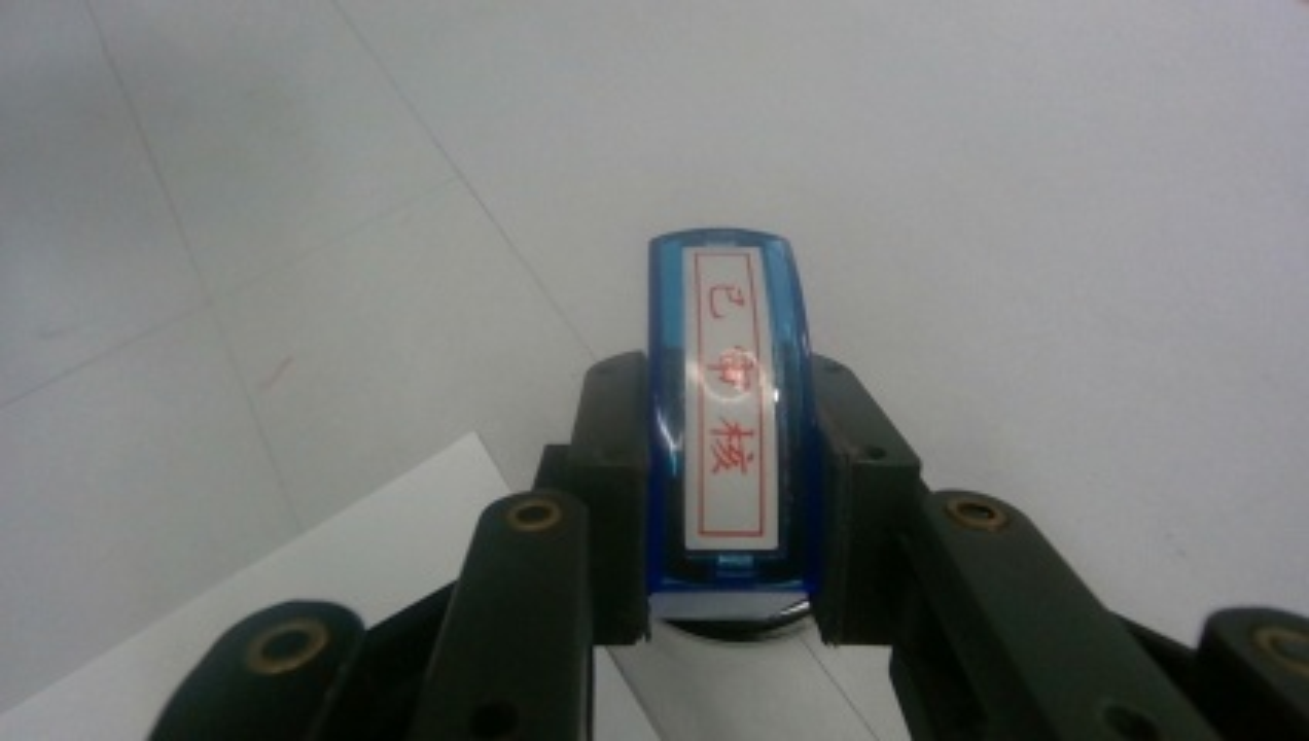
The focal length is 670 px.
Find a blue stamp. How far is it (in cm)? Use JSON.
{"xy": [730, 418], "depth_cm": 8.8}
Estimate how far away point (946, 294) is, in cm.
20.1
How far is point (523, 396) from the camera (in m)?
0.194
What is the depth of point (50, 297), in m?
0.224
